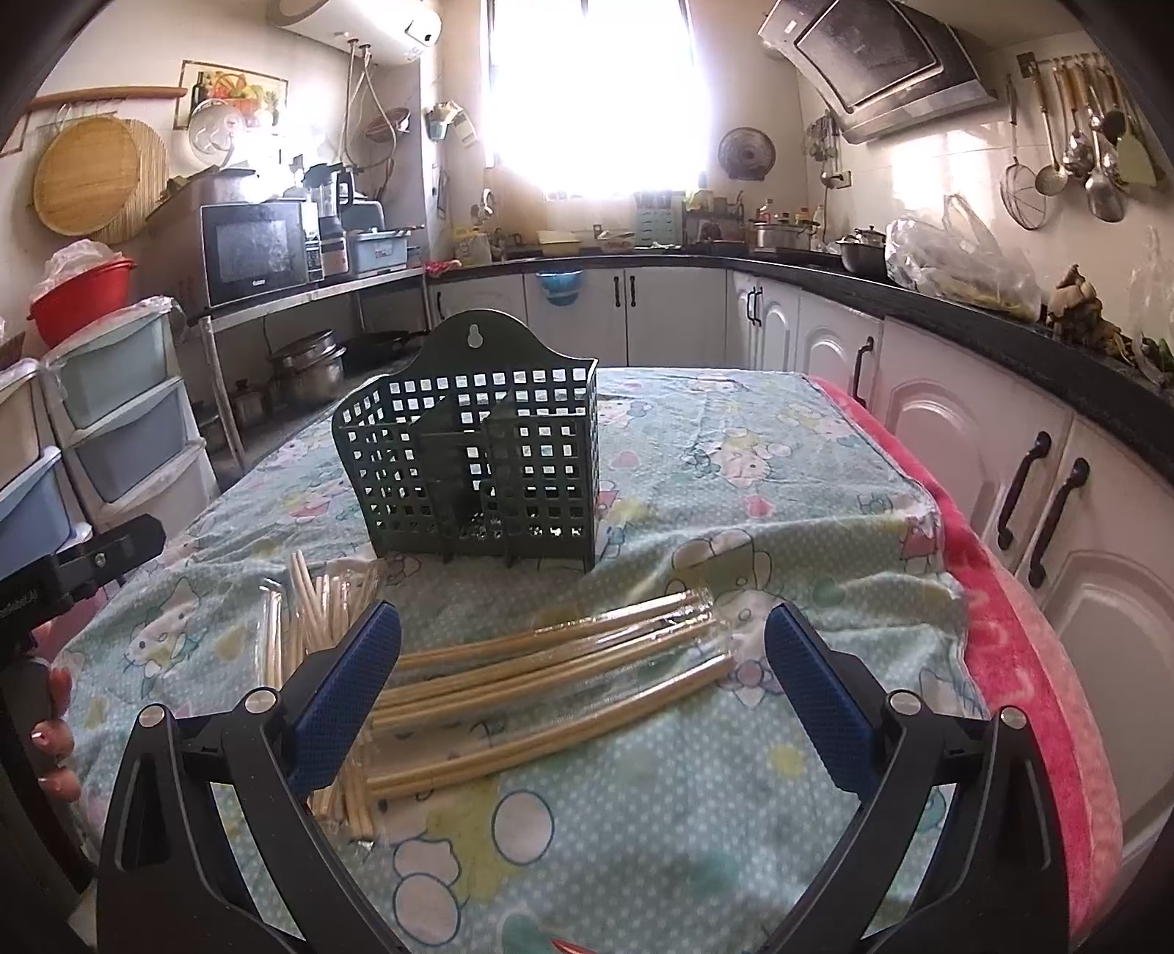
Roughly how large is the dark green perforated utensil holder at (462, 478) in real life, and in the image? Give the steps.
Real size ~ 17.6 cm
Edges: (460, 553), (471, 311)
Apparent size = sqrt((471 - 460)**2 + (553 - 311)**2) = 242 px
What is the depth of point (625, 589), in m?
0.28
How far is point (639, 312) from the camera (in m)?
1.73
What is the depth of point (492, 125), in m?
1.84
